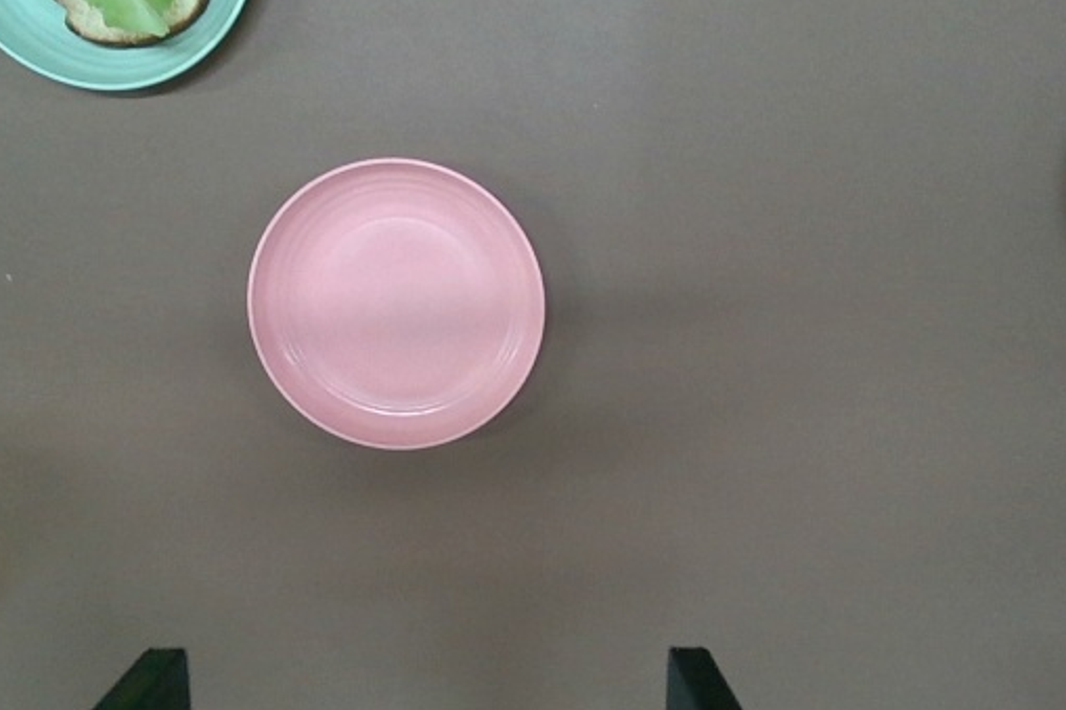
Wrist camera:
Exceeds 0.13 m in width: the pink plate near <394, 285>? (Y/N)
Y

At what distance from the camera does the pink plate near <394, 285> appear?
0.557 m

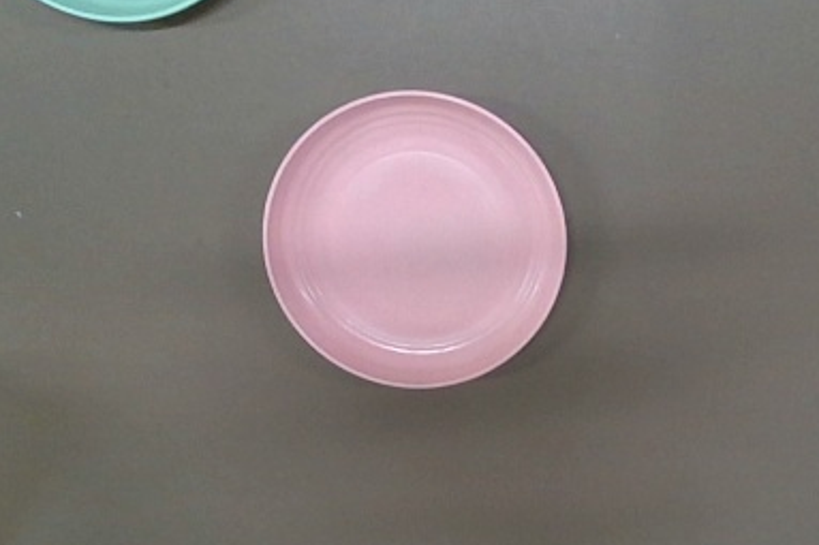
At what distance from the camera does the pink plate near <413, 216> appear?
0.556 m

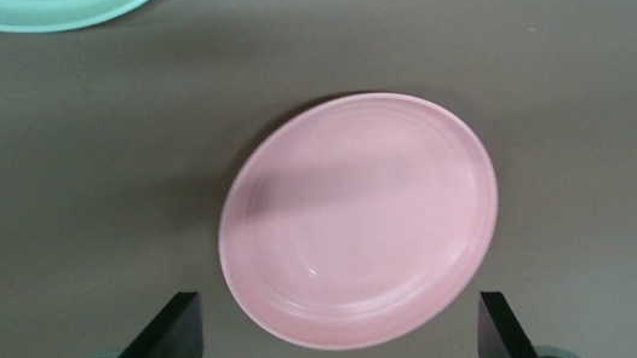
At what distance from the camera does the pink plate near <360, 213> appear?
0.341 m

